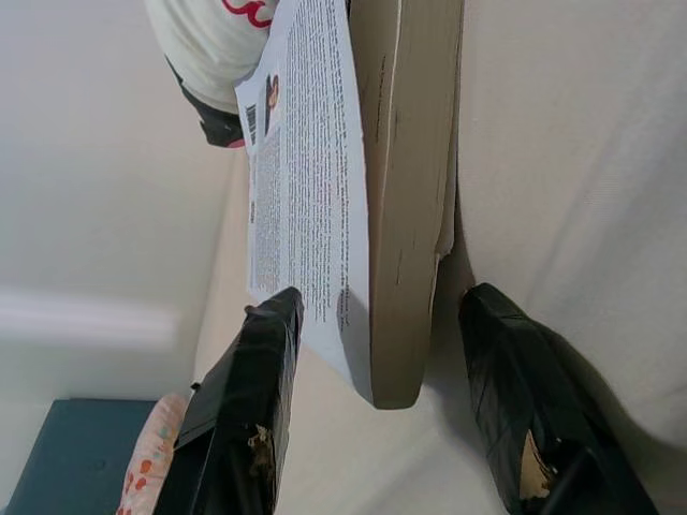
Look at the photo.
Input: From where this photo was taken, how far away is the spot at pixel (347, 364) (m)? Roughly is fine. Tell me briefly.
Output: The distance from the camera to the spot at pixel (347, 364) is 0.12m.
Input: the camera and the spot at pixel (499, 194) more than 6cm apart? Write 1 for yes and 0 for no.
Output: 1
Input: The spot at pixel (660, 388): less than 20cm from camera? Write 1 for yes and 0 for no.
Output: 1
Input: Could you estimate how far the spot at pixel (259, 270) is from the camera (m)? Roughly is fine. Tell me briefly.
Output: The spot at pixel (259, 270) sits 0.24m from the camera.
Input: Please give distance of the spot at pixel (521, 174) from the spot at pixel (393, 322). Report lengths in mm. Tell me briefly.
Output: The Euclidean distance from the spot at pixel (521, 174) to the spot at pixel (393, 322) measures 45mm.
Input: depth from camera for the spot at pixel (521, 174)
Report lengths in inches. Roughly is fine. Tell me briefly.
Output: Along the camera's viewing axis, the spot at pixel (521, 174) is 4in out.
